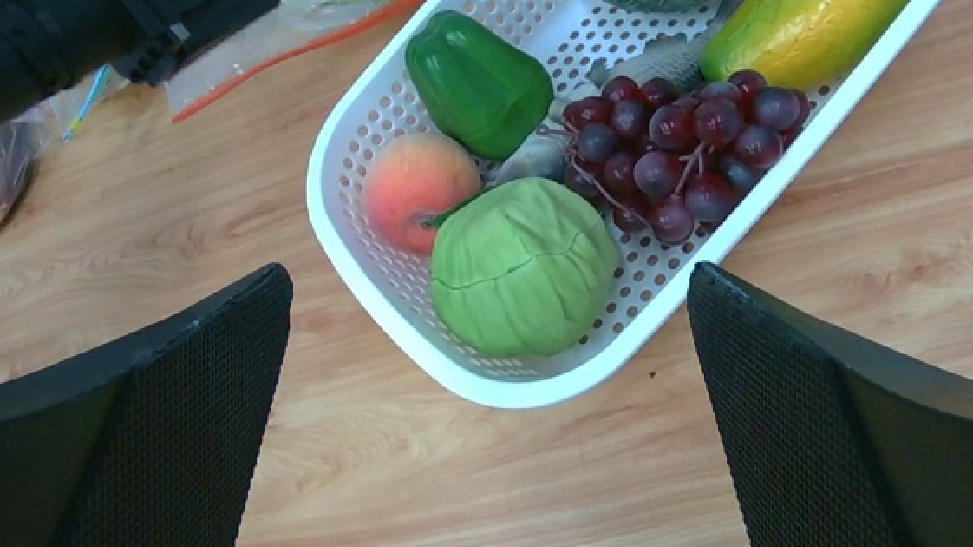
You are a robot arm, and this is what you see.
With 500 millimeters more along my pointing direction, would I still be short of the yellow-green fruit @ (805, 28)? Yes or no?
No
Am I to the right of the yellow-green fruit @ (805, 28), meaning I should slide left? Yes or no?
No
